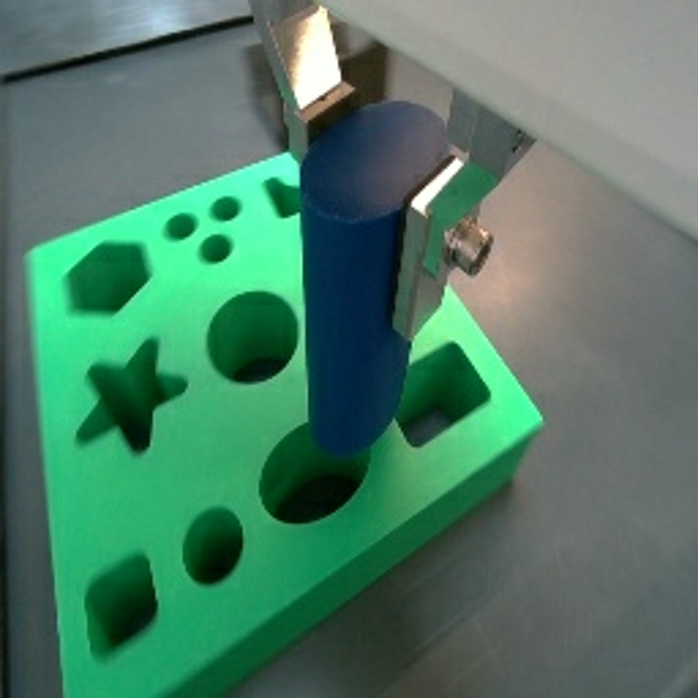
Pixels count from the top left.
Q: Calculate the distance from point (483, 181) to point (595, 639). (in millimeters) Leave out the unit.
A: 210
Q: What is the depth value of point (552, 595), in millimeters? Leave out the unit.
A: 229
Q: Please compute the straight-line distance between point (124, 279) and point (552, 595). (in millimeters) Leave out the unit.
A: 310
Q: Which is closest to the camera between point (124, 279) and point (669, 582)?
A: point (669, 582)
